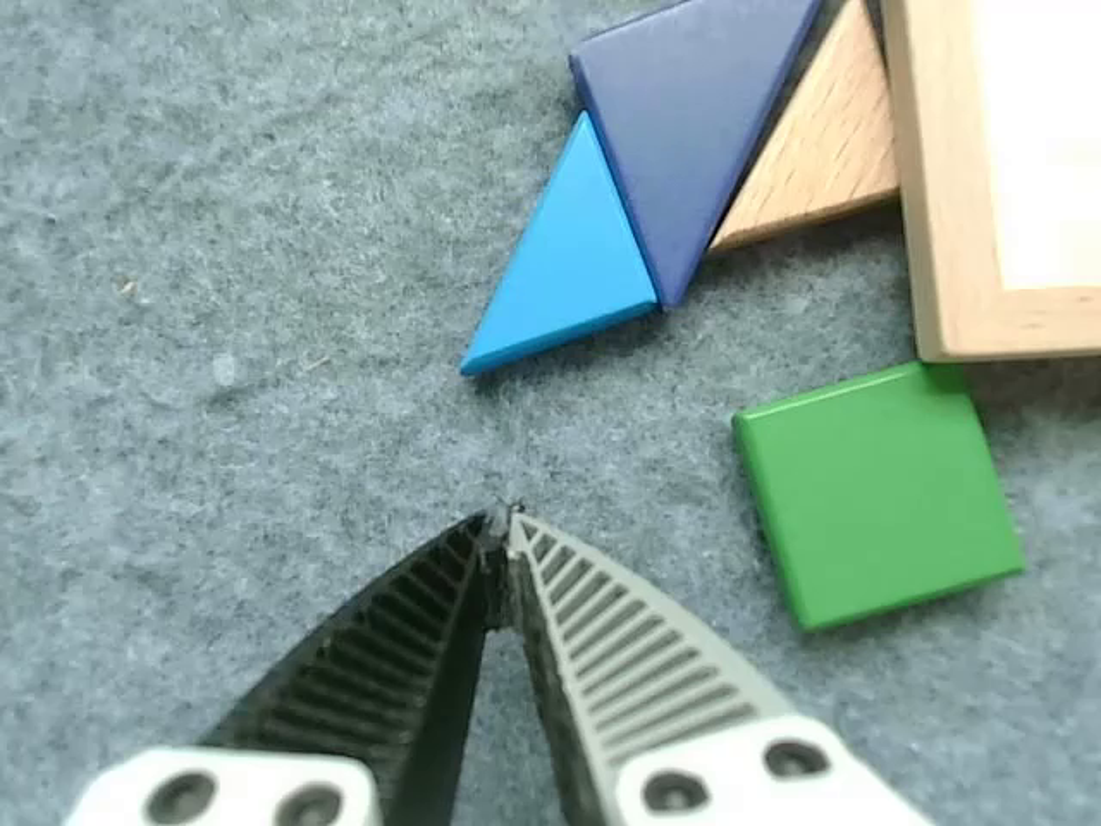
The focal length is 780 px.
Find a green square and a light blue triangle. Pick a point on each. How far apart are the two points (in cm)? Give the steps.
Green square: at (876, 491), depth ≈ 11.8 cm
Light blue triangle: at (568, 262), depth ≈ 12.6 cm
Difference in the image plane ≈ 5.9 cm
Depth difference = 12.6 - 11.8 = 0.8 cm
Total distance = √(difference in the image plane² + depth difference²) = √(5.9² + 0.8²) = 6.0 cm
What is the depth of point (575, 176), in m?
0.126
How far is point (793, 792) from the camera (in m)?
0.068
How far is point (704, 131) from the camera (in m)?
0.124
